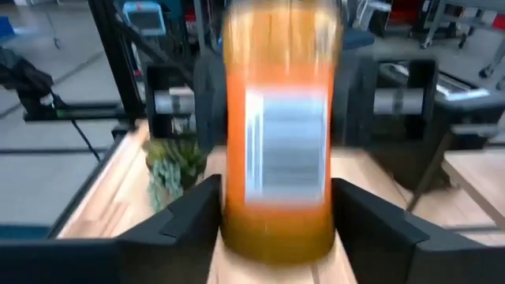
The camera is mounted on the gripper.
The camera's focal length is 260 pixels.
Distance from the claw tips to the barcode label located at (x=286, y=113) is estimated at 3.8 cm.
